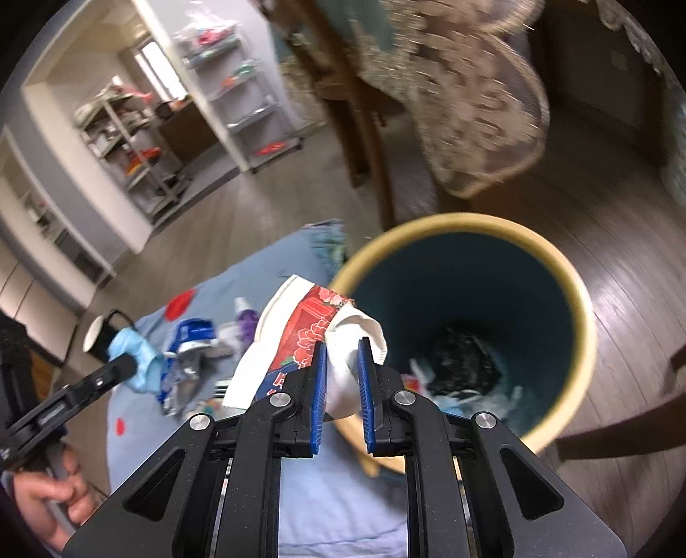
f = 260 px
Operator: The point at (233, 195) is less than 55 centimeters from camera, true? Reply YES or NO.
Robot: NO
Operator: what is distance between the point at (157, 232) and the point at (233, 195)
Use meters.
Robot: The vector from the point at (157, 232) to the point at (233, 195) has a length of 0.950 meters.
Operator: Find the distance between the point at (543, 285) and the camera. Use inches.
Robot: The point at (543, 285) lies at roughly 8.4 inches from the camera.
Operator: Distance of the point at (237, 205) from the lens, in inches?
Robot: The point at (237, 205) is at a depth of 47.7 inches.
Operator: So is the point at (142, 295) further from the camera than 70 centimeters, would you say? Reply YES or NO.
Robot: YES
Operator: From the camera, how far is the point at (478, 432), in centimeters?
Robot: The point at (478, 432) has a depth from the camera of 6.1 centimeters.
